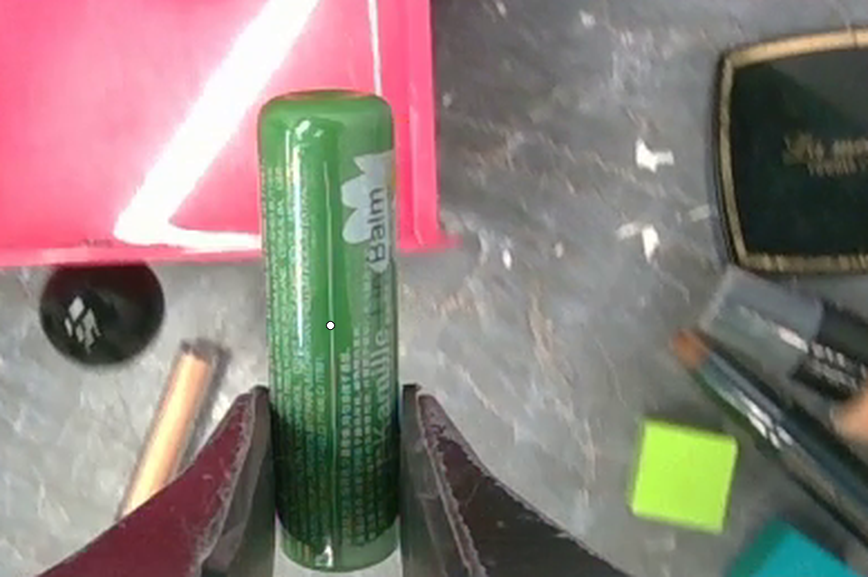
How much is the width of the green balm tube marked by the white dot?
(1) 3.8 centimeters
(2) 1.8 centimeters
(2) 1.8 centimeters

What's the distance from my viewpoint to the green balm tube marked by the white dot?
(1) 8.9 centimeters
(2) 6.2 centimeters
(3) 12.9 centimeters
(3) 12.9 centimeters

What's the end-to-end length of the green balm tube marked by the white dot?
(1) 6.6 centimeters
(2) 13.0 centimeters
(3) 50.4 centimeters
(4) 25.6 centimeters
(1) 6.6 centimeters

